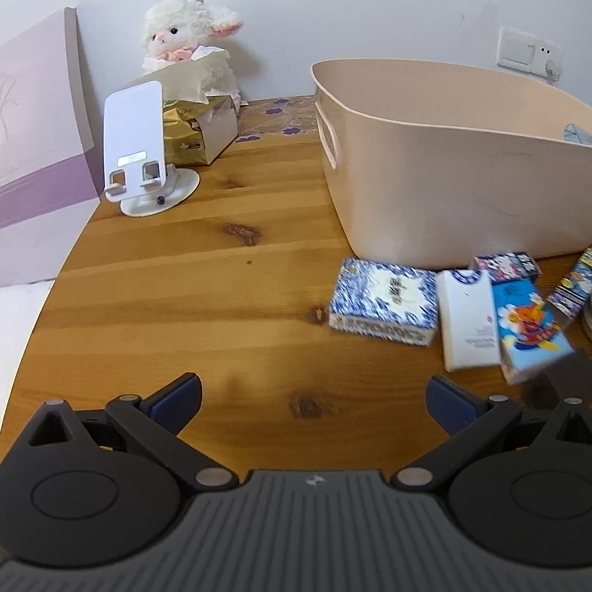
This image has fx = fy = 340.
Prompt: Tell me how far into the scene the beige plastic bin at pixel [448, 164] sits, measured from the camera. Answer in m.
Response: about 0.171m

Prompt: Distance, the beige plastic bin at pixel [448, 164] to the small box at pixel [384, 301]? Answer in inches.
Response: about 3.4in

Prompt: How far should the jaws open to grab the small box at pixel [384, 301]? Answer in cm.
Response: about 6.2cm

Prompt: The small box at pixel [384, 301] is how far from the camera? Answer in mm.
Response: about 198mm

